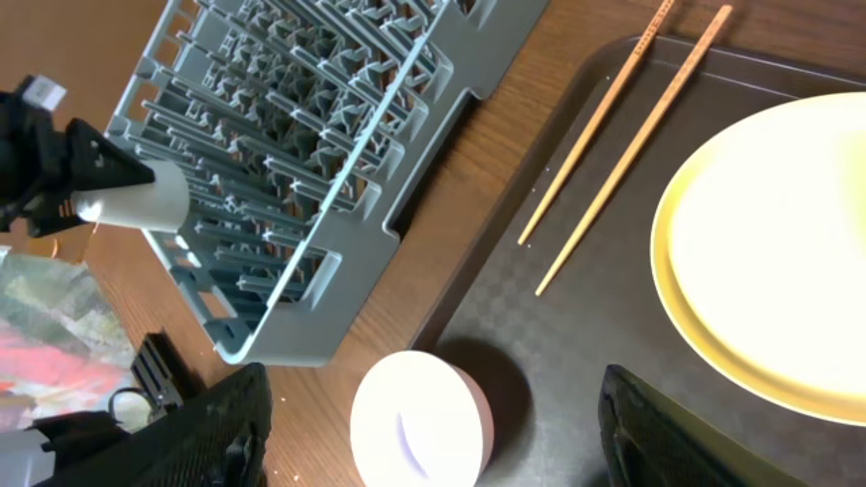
To slide the yellow plate @ 759,244 to the horizontal centre of the photo, which way should it move, left or right?
left
Which vertical line of a 3x3 composition grid lies farther from the yellow plate @ 759,244: right or left?
left
